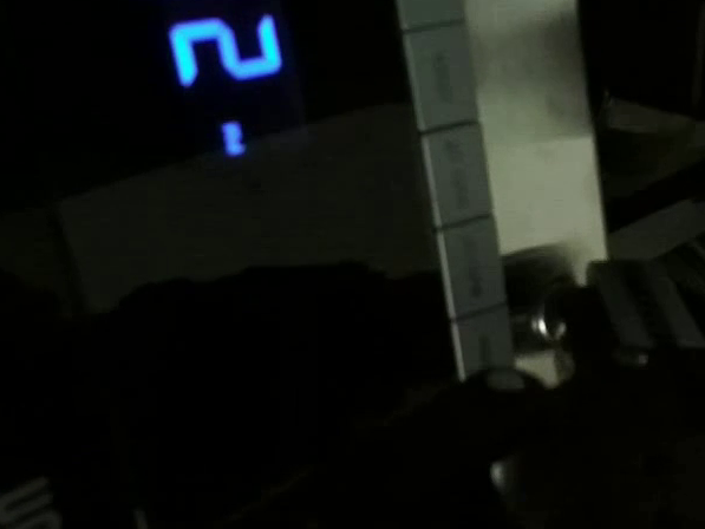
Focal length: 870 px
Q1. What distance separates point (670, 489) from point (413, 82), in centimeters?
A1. ~7.7 centimetres

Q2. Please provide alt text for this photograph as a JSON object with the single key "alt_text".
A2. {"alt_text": "A dim, blurry view of a dark panel with glowing blue characters beside a row of rectangular buttons and a metallic strip."}

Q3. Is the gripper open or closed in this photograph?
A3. The photograph is too dark to determine whether the gripper is open or closed.

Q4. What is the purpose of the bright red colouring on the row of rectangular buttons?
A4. The buttons appear grey, not red.

